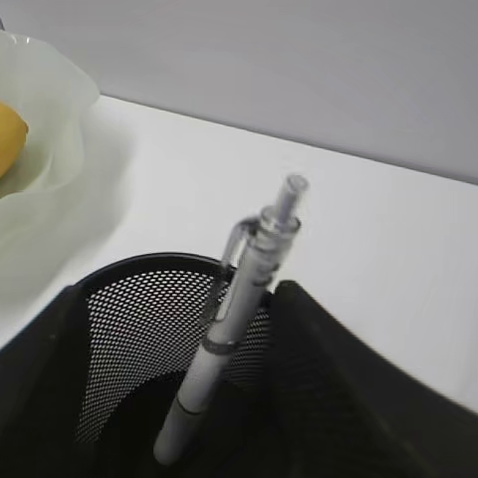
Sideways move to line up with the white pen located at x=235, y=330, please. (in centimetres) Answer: right by 1.5
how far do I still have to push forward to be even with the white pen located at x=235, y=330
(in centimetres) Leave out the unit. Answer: 0.5
